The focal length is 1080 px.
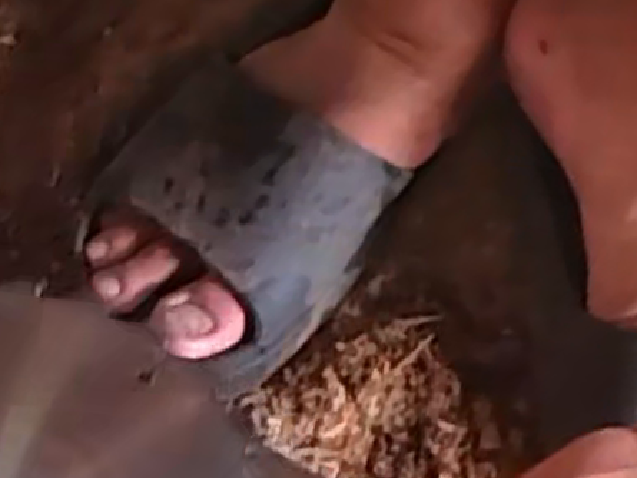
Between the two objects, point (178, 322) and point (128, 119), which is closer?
point (178, 322)

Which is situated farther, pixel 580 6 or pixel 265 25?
pixel 265 25

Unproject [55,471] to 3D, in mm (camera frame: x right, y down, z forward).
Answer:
(-77, 68, 309)

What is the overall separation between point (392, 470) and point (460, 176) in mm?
139

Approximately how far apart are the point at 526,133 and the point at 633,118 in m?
0.093

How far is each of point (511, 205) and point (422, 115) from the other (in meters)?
0.066

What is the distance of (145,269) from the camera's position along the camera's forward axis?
44.0cm

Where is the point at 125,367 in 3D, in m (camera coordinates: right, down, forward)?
(-0.060, 0.040, 0.334)

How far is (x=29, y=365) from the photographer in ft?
1.064

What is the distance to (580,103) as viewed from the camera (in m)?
0.416

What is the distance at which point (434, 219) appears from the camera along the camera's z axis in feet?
1.644

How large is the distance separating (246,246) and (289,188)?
0.097 feet

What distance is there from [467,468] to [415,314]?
0.072 metres

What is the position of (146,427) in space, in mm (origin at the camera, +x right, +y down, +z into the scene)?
(-52, 57, 323)

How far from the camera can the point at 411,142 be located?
45.8 cm

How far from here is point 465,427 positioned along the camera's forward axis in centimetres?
44.6

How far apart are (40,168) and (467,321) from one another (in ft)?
0.688

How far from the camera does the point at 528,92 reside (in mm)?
441

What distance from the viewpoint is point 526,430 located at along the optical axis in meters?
0.452

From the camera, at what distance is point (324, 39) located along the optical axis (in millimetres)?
477
